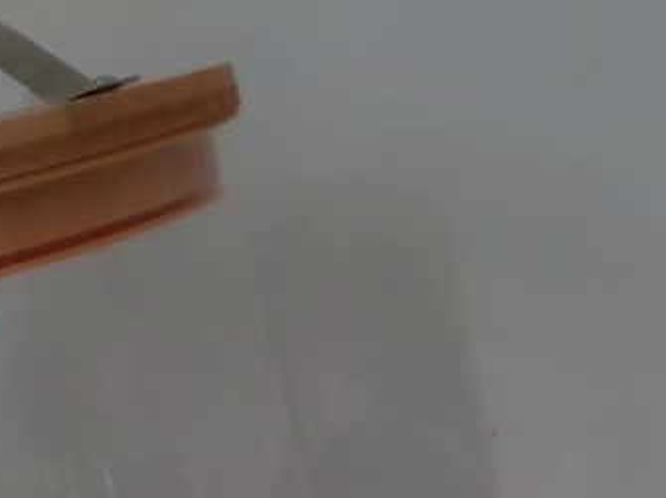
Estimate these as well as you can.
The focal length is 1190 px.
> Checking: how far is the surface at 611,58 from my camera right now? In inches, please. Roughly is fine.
The camera is 15 in from the surface at 611,58.
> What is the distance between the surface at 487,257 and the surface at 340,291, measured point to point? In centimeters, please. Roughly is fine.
About 6 cm apart.
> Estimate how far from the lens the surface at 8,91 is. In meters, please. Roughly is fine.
Its depth is about 0.50 m.
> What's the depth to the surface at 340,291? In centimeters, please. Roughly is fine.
Around 45 cm.
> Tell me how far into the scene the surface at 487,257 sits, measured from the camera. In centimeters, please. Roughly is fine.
Looks like 42 cm.
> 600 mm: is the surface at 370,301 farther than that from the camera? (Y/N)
N
